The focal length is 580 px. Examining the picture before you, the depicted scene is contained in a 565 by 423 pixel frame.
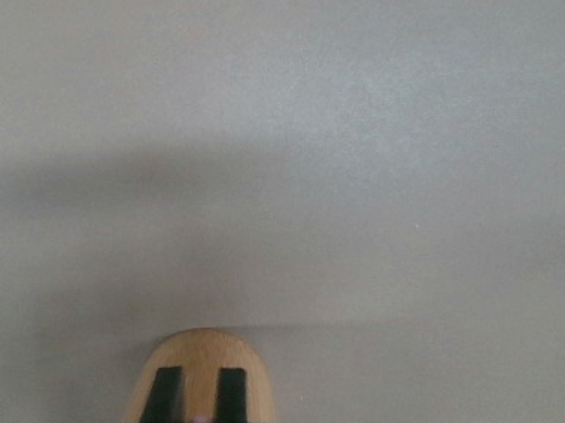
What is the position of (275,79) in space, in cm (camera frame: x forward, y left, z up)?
(33.1, 0.5, 7.6)

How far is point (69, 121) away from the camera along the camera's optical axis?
32.7cm

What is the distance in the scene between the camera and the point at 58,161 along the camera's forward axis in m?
0.329

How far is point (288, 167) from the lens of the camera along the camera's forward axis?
33.8 centimetres

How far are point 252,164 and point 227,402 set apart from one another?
211 mm

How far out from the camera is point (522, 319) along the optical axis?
0.359 metres

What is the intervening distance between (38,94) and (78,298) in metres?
0.123

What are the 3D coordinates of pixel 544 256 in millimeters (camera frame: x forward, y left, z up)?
(355, -155, -27)

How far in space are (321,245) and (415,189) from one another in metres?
0.064

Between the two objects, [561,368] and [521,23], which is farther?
[561,368]

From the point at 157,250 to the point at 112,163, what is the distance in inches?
2.29

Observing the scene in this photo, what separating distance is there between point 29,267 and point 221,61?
0.167 meters

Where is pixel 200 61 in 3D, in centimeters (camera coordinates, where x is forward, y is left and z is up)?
(32.7, 4.7, 8.6)

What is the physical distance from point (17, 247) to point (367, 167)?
21.3 cm

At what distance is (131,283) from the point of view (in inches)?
13.44

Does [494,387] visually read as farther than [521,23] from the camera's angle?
Yes

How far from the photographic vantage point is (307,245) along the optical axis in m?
0.345

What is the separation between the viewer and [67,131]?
1.075 ft

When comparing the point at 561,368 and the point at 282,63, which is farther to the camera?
the point at 561,368

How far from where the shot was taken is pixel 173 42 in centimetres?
32.5

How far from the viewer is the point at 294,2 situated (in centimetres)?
32.6
